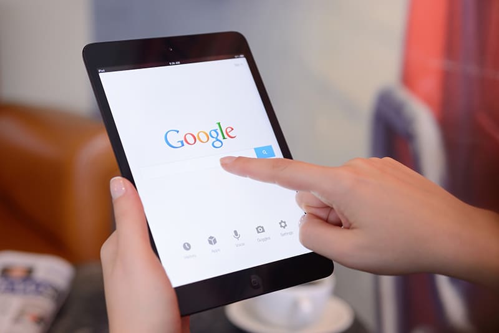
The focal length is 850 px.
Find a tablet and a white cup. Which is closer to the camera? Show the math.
Tablet: pixel (185, 169), depth ≈ 63.0 cm
White cup: pixel (293, 304), depth ≈ 79.5 cm
Compare the depths: 63.0 < 79.5
Answer: tablet
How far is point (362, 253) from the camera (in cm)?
55.6
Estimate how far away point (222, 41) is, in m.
0.689
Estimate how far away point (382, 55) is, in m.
1.015
